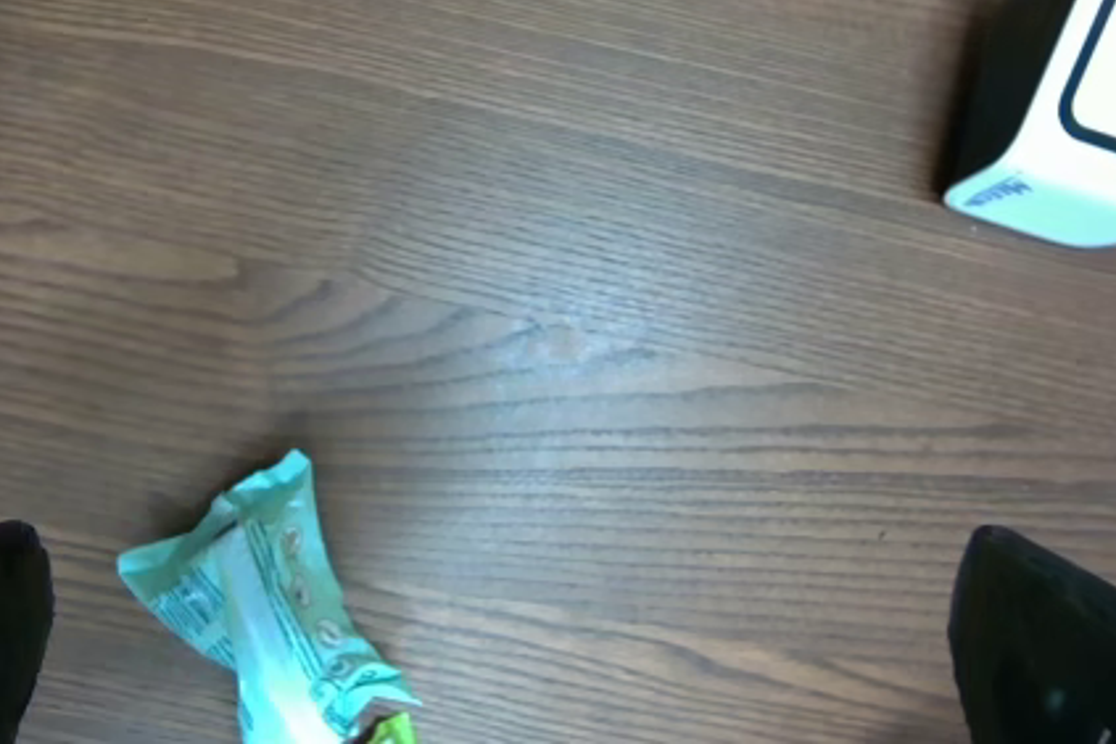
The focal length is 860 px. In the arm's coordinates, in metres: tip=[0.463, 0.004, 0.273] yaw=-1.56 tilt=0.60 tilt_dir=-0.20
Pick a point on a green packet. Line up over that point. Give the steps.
Green packet: pixel (236, 584)
Going straight down, the gripper lands at: (390, 432)
Offset right in the image: about -0.057 m
Offset up in the image: about -0.053 m
Image right, in the arm's axes = (cos(yaw), sin(yaw)) = (cos(-1.56), sin(-1.56)) = (0.011, -1.000)
Image up, in the arm's axes = (-sin(yaw), cos(yaw)) = (1.000, 0.011)
Move = offset right * image right + offset up * image up = -0.057 * (0.011, -1.000) + (-0.053) * (1.000, 0.011) = (-0.054, 0.056) m
Target = tip + move = (0.463, 0.004) + (-0.054, 0.056) = (0.409, 0.060) m
Distance to move = sqrt((-0.054)^2 + 0.056^2) = 0.078 m
Lined up before moving (within 0.02 m)? 0.078 >= 0.02, so no
